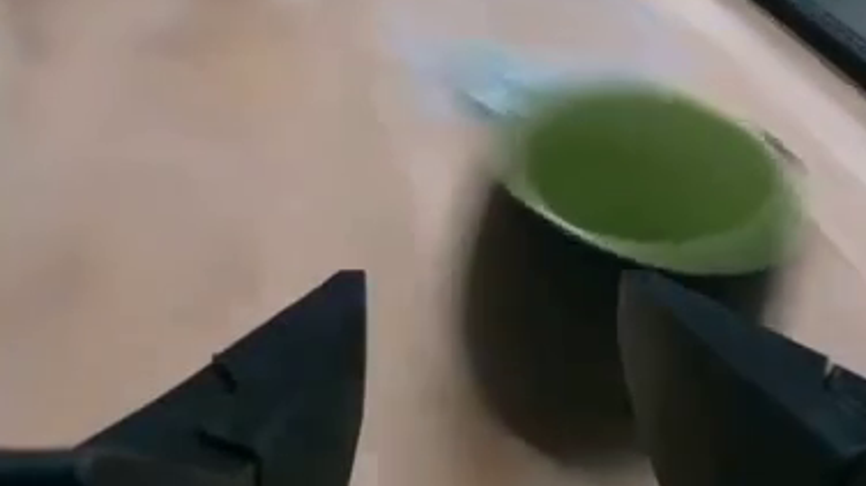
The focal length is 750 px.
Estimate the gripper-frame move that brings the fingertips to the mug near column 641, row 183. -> 0.062 m right, 0.033 m down and 0.129 m forward
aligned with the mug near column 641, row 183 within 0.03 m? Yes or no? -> no
